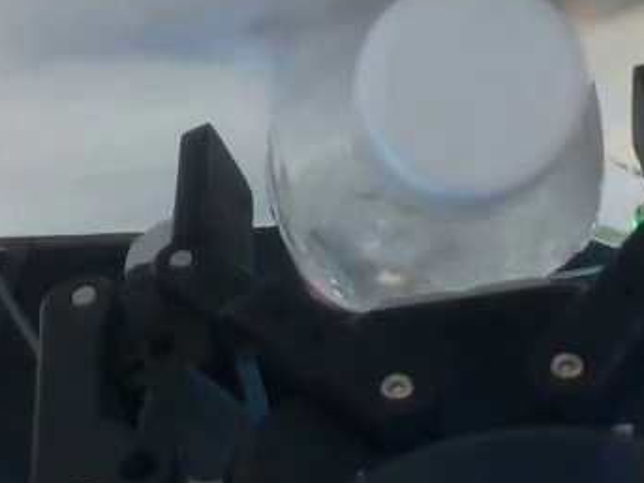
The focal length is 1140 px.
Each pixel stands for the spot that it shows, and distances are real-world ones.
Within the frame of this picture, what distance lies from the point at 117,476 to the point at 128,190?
0.381m

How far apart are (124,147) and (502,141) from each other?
233mm

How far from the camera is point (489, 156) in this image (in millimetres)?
171

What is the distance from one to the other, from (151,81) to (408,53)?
12.1cm

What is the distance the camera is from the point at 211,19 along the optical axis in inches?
8.89

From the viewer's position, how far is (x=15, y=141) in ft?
1.140

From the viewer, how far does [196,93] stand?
29.9 centimetres

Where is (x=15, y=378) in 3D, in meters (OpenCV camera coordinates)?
(-0.450, 0.202, 1.669)

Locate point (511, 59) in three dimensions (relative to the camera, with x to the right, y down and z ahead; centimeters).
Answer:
(2.8, -2.7, 17.1)

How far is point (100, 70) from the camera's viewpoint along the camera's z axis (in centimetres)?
26.1

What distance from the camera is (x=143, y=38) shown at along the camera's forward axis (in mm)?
236

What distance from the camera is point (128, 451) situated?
5.79 inches

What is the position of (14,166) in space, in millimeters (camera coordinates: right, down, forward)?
(-109, -26, 402)

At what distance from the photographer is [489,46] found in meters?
0.171

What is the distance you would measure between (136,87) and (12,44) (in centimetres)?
5.8

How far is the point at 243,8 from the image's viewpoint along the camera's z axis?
22.0 centimetres

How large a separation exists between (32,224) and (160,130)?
11.78 inches
